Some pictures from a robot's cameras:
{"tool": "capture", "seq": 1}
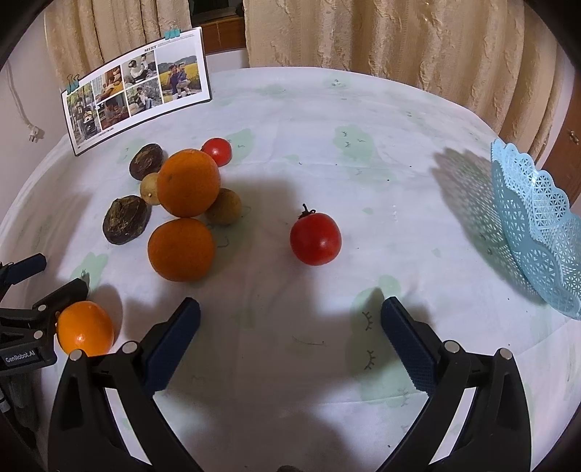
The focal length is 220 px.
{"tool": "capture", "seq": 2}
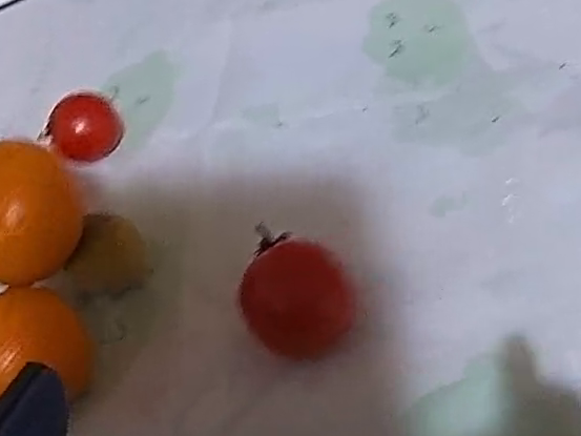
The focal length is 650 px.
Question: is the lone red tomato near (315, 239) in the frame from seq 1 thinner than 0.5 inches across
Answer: No.

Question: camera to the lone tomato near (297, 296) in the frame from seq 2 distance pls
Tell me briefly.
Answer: Looks like 5.8 inches.

